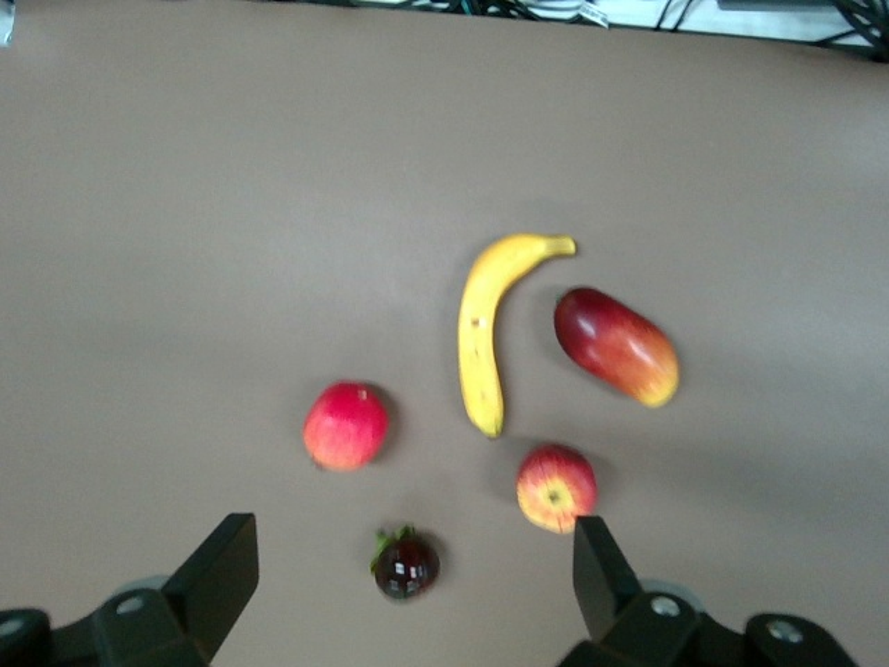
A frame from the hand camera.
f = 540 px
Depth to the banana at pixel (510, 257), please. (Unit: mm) Looking through the camera, the banana at pixel (510, 257) is about 472 mm away.
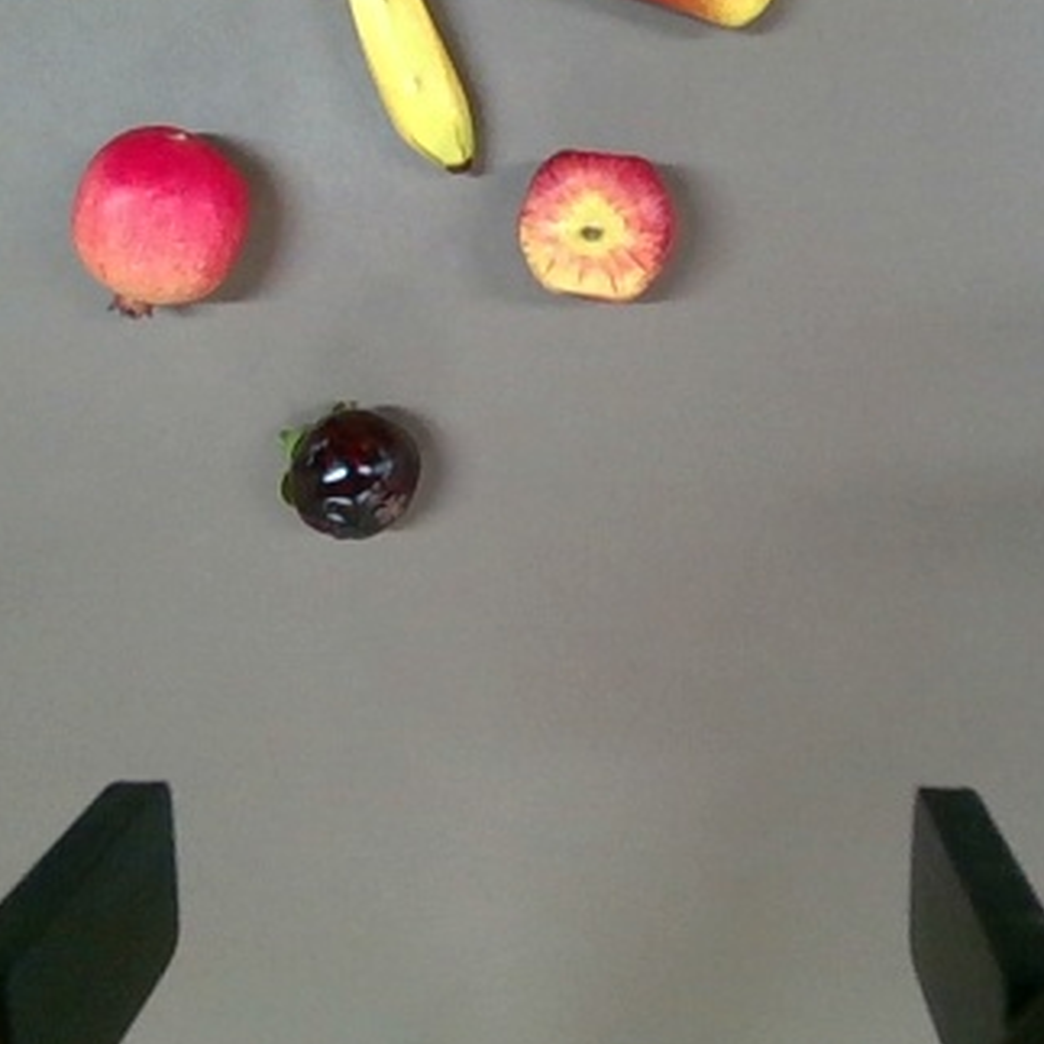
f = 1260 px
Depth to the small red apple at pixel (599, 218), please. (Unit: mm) Looking through the camera, the small red apple at pixel (599, 218) is about 526 mm away.
